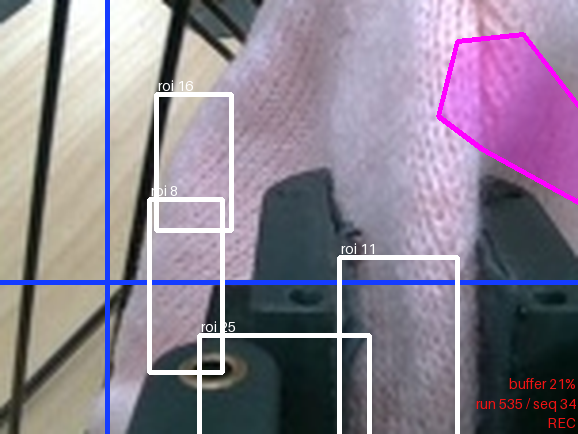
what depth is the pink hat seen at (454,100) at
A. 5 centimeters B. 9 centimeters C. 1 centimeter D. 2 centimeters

B.

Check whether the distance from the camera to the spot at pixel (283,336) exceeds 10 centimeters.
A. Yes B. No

B.

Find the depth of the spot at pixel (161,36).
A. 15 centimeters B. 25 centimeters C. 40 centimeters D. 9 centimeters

C.

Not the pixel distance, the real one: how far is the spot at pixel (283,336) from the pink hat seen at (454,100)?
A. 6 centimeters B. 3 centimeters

B.

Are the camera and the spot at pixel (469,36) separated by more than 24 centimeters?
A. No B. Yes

A.

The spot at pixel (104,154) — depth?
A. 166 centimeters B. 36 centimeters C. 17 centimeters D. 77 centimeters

B.

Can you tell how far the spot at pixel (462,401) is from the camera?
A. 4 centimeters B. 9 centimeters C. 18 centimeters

B.

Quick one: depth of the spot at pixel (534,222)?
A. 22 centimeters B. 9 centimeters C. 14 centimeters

B.

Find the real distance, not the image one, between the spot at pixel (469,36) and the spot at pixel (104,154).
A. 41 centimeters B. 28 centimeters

B.

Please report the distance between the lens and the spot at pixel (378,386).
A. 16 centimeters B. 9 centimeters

B.

